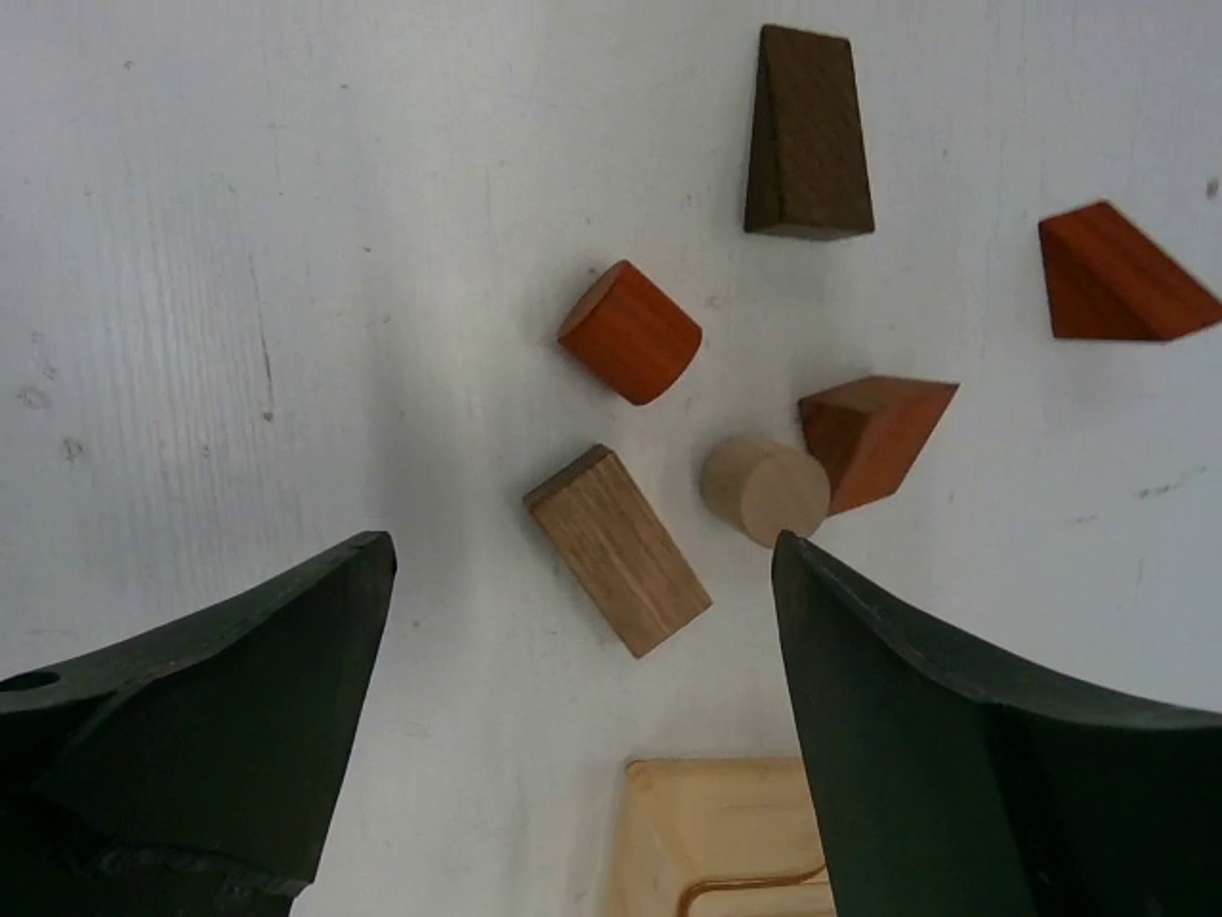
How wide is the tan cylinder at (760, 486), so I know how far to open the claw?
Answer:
1.1 in
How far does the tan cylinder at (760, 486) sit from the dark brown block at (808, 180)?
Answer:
3.4 in
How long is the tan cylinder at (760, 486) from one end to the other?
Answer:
1.5 in
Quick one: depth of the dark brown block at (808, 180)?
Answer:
8.2 in
